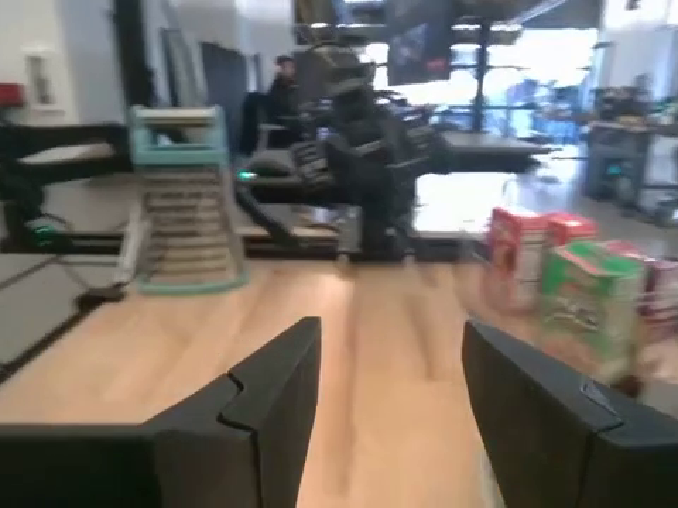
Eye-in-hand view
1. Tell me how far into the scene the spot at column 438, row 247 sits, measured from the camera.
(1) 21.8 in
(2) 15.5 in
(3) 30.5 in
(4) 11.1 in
3
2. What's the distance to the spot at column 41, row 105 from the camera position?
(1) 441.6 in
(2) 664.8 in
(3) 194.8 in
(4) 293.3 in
3
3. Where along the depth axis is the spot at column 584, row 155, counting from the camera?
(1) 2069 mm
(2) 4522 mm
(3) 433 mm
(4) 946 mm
2
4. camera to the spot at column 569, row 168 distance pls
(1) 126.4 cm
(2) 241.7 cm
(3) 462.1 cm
3
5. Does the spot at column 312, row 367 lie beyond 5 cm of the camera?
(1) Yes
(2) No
1
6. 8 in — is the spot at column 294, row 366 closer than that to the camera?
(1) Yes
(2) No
1
